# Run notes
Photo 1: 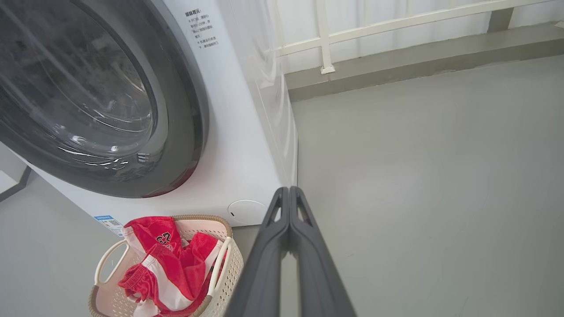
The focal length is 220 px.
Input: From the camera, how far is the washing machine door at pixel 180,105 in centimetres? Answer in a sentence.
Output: The depth of the washing machine door at pixel 180,105 is 34.0 cm.
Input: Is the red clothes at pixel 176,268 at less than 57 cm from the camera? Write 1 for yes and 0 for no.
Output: 1
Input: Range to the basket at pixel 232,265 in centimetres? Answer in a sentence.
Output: The z-distance from the camera to the basket at pixel 232,265 is 44.7 cm.
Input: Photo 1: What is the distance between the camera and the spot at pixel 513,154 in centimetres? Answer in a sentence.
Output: By my estimate, the spot at pixel 513,154 is 59.2 cm from the camera.
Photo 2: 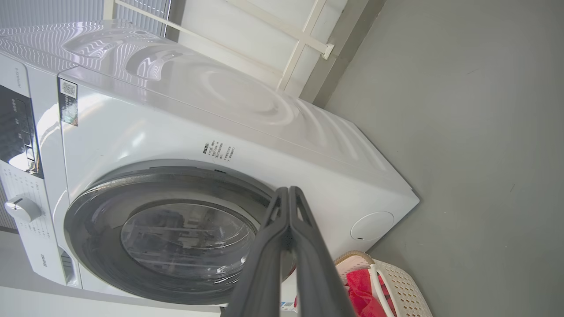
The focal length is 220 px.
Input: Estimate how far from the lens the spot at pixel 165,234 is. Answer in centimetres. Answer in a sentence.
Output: The spot at pixel 165,234 is at a depth of 50.2 cm.
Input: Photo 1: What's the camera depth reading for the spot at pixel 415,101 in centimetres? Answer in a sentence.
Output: The camera is separated from the spot at pixel 415,101 by 92.8 cm.
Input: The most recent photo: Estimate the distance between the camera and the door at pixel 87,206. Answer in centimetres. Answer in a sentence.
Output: Relative to the camera, the door at pixel 87,206 sits at a depth of 34.8 cm.
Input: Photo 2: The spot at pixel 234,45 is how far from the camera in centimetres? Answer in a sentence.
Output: The spot at pixel 234,45 sits 112.3 cm from the camera.
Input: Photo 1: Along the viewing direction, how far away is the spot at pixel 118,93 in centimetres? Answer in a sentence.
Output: By my estimate, the spot at pixel 118,93 is 41.3 cm from the camera.
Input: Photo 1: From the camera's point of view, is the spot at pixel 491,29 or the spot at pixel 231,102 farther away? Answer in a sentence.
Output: Out of the spot at pixel 231,102 and the spot at pixel 491,29, the one further from the camera is the spot at pixel 491,29.
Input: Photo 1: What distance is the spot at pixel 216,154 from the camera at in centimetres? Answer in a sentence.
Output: The camera sees the spot at pixel 216,154 at a depth of 44.0 cm.
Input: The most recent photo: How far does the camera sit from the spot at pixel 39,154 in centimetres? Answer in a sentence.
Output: The depth at the spot at pixel 39,154 is 33.4 cm.
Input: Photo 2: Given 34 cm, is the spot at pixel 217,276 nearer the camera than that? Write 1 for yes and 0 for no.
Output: 0
